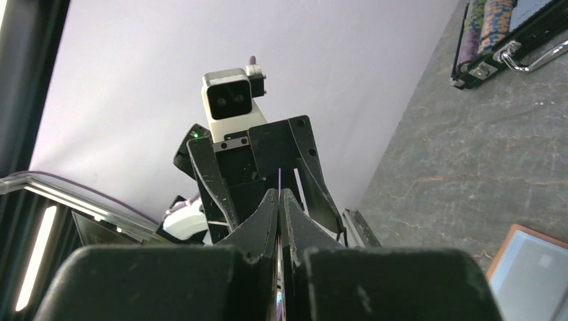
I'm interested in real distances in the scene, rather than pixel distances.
Going straight from the spot at <372, 41> to the spot at <345, 166> covers 344 millimeters.
Comparing how far the spot at <514, 75> and the spot at <345, 166> are from the camera, the nearer is the spot at <514, 75>.
The 3D distance between the spot at <505, 138> and the spot at <514, 75> comes to 100 millimeters.
